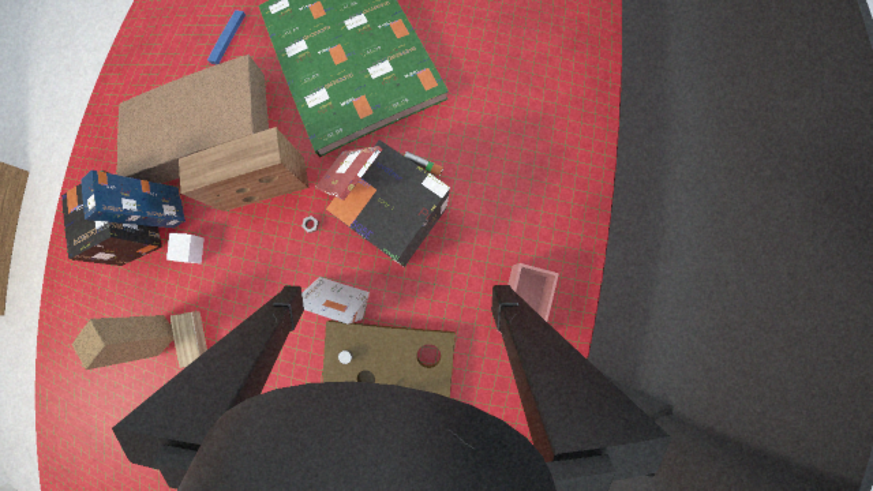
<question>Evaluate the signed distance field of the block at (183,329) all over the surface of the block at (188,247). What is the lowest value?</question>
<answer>0.055 m.</answer>
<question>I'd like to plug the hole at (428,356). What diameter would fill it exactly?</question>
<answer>0.025 m.</answer>
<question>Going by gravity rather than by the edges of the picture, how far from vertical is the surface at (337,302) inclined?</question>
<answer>22 deg.</answer>
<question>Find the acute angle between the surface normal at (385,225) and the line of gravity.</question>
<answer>0 deg.</answer>
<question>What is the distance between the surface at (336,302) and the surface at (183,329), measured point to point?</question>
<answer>0.194 m.</answer>
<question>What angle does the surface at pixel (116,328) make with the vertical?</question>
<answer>0 deg.</answer>
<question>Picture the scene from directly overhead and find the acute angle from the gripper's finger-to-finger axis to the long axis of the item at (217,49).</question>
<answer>71 deg.</answer>
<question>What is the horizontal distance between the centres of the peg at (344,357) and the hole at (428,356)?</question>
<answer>0.083 m.</answer>
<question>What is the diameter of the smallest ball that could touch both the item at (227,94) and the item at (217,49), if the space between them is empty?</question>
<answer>0.040 m.</answer>
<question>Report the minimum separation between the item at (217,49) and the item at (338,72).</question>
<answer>0.028 m.</answer>
